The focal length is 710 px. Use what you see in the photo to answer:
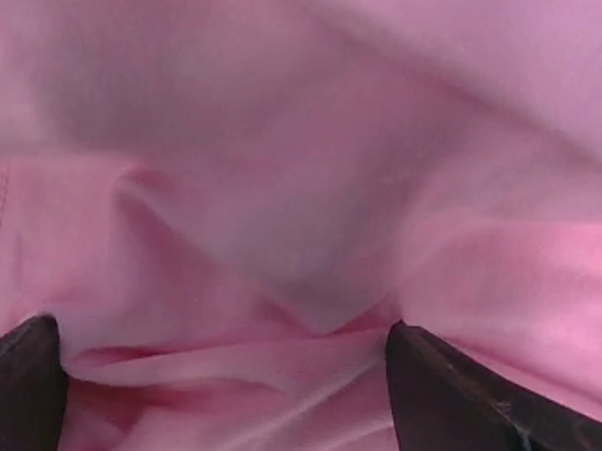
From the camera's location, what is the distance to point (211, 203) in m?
0.126

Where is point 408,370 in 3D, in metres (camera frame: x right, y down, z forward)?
(0.019, 0.026, 0.130)

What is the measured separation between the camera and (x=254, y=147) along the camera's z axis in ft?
0.381

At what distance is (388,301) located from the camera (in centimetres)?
14.2

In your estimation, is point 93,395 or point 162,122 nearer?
point 162,122

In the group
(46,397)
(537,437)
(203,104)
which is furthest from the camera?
(46,397)

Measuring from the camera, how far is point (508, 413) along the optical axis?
93 mm

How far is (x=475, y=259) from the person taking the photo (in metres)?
0.140

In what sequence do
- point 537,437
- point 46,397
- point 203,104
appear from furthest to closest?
1. point 46,397
2. point 203,104
3. point 537,437

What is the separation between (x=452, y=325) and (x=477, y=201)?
0.029m

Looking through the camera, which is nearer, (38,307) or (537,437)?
(537,437)

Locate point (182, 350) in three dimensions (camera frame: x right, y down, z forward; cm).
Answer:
(-2.4, 2.5, 14.1)

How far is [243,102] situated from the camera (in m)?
0.106

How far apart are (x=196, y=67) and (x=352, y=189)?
3.6 centimetres

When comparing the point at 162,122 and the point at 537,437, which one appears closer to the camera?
the point at 537,437

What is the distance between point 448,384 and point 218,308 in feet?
0.165

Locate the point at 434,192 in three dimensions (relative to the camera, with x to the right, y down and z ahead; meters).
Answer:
(0.023, -0.006, 0.125)

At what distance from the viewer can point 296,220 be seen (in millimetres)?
126

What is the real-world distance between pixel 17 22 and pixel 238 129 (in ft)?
0.119

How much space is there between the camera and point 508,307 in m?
0.143

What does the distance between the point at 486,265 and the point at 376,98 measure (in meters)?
0.048

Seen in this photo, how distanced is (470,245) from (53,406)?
0.279 feet

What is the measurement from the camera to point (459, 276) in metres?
0.141
